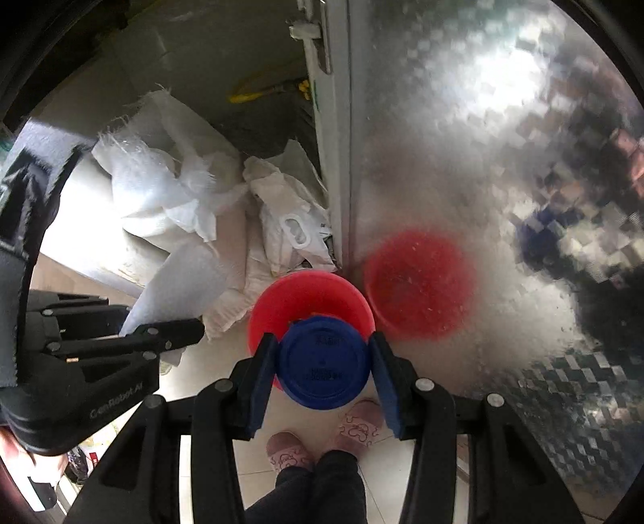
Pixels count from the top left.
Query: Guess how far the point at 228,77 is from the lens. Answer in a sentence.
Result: The camera is 9.5 inches from the point at 228,77.
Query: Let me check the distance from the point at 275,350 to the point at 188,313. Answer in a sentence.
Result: They're about 3.3 inches apart.
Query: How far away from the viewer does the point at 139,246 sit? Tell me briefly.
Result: Maybe 13.4 inches.
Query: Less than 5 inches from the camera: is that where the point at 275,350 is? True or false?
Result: true
